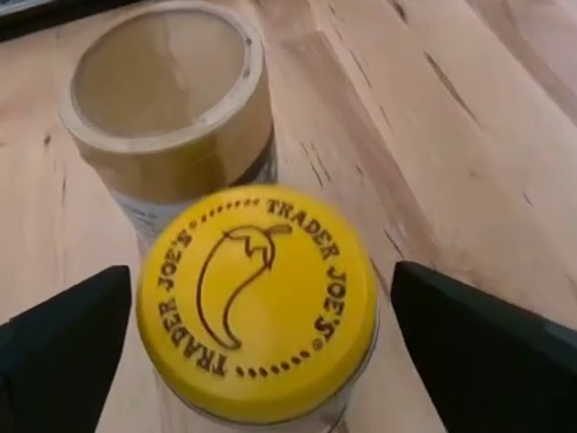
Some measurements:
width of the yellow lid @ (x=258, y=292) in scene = 5 centimeters
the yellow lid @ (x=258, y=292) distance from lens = 9 centimeters
